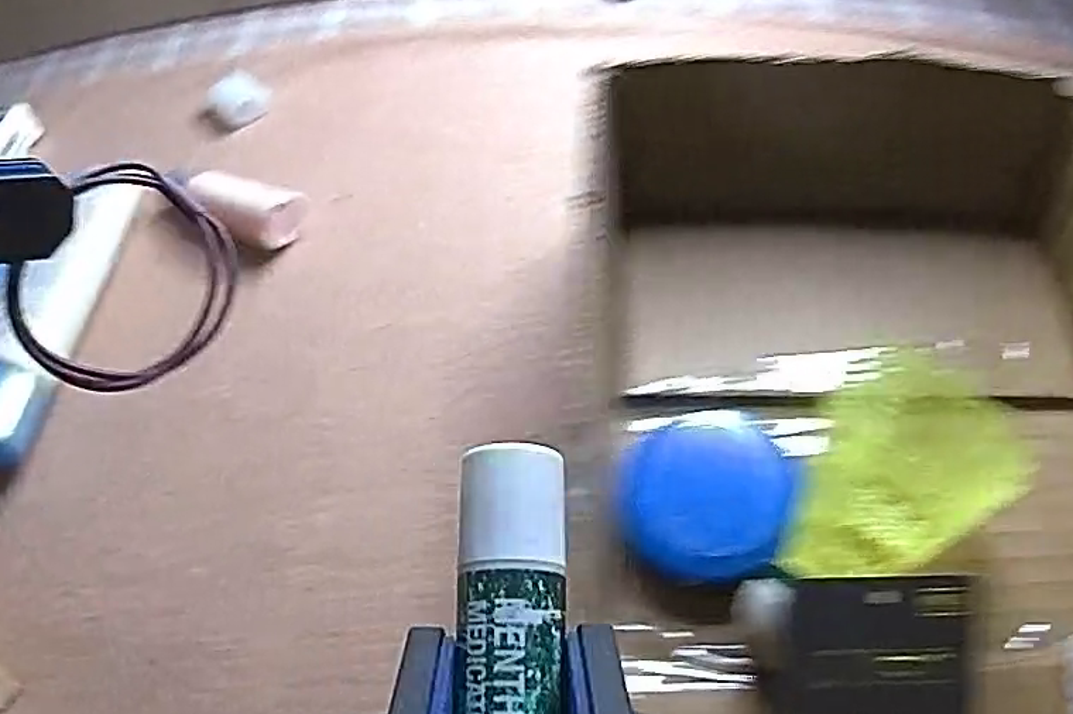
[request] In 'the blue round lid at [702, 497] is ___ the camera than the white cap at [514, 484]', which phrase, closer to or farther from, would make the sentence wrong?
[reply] closer to
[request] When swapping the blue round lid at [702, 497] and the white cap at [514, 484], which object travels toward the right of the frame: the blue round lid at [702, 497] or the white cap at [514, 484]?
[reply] the white cap
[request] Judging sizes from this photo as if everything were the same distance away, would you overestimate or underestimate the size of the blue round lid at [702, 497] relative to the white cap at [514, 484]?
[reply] underestimate
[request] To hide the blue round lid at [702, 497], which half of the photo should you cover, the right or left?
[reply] right
